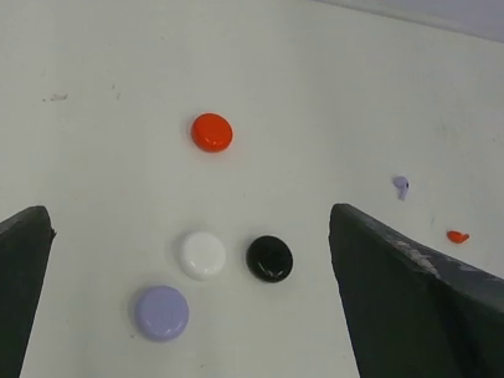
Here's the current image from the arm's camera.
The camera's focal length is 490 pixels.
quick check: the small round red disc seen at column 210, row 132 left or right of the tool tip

right

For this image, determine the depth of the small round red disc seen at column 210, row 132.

557 mm

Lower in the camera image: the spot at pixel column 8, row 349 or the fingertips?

the spot at pixel column 8, row 349

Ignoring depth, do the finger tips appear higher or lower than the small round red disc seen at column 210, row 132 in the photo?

lower

